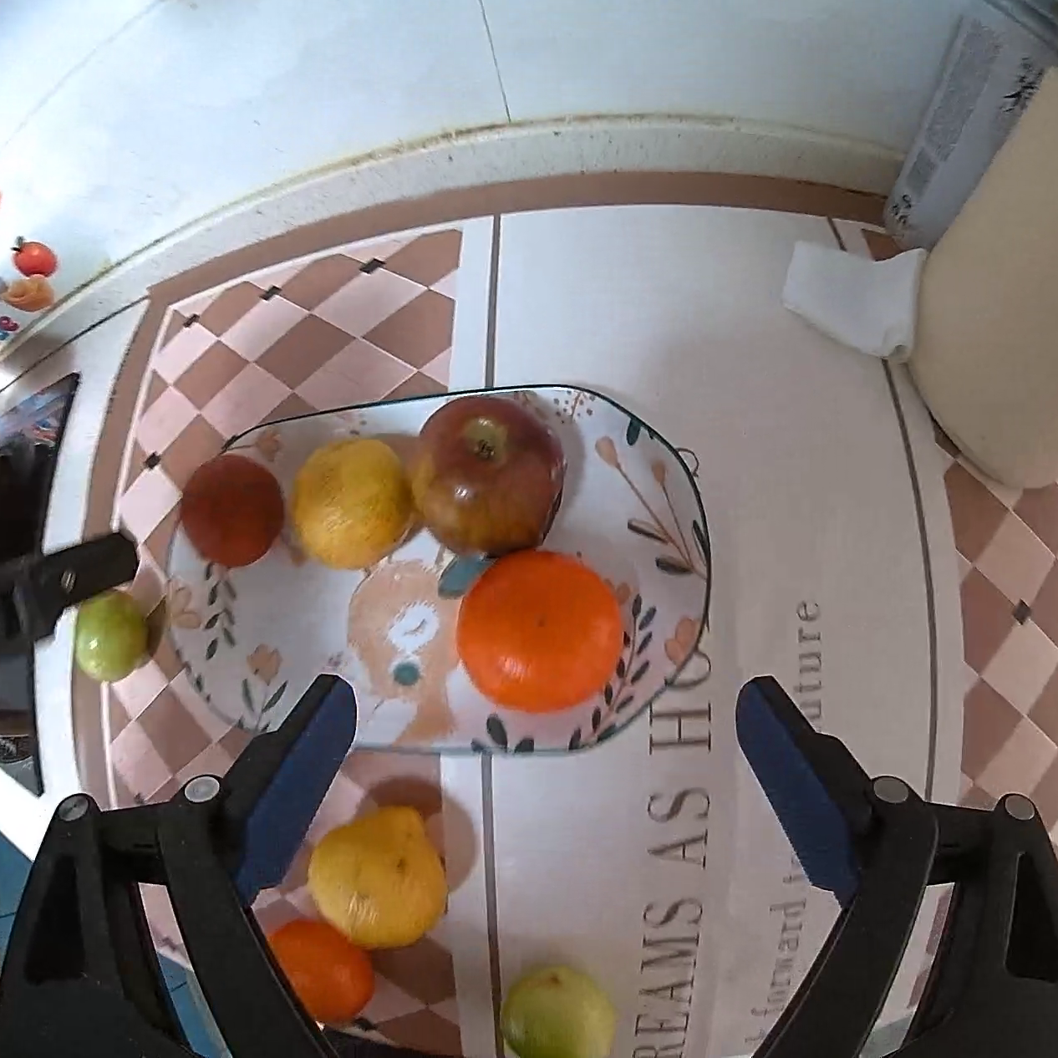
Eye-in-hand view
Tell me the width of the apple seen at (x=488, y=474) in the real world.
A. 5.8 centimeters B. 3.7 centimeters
A. 5.8 centimeters
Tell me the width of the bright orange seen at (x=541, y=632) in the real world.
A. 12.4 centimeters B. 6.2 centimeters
B. 6.2 centimeters
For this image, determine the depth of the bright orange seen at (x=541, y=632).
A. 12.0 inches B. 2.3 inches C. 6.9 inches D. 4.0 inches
C. 6.9 inches
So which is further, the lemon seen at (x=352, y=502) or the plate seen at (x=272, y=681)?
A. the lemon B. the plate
B. the plate
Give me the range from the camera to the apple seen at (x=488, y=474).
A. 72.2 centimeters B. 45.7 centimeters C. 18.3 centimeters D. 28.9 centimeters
C. 18.3 centimeters
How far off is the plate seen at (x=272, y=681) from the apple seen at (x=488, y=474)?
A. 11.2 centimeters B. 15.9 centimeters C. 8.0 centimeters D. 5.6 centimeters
B. 15.9 centimeters
